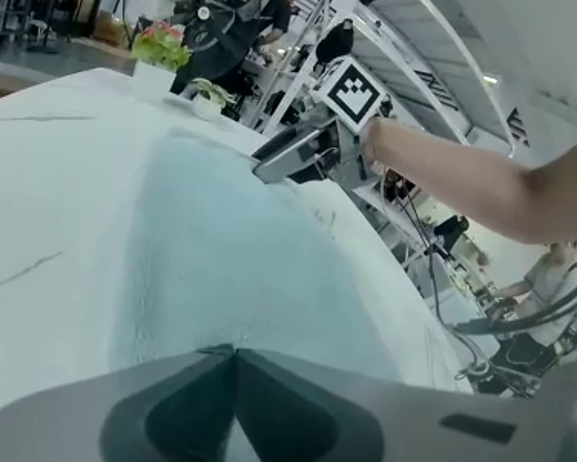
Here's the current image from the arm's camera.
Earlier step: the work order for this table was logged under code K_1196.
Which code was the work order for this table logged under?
The work order was logged under code K_1196.
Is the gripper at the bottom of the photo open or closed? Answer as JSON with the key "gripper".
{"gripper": "closed"}
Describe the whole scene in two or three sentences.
A pale blue, cloth-like sheet lies flat on a white table with dark vein marks, with potted plants near the far edge. A person's arm reaches in from the right, holding a device with a black-and-white square marker on it. Behind the table is a busy indoor workspace with equipment, cables and other people.
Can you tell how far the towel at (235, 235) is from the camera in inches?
7.9 inches
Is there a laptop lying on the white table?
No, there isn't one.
